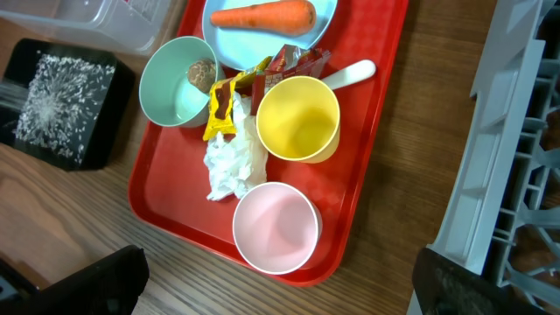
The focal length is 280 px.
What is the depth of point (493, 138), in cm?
20.5
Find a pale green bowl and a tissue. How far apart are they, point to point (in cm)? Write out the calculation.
Pale green bowl: pixel (173, 103), depth ~ 40.4 cm
Tissue: pixel (236, 157), depth ~ 29.7 cm
Offset across the image ~ 13.0 cm
Depth offset = 40.4 - 29.7 = 10.7 cm
Total distance = sqrt(offset across the image**2 + depth offset**2) = sqrt(13.0**2 + 10.7**2) = 16.8 cm
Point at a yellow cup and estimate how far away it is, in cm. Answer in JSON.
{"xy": [298, 114], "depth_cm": 30.4}
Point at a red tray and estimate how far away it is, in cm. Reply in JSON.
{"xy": [168, 185], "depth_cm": 38.6}
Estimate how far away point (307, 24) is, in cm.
32.4
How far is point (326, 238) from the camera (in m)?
0.303
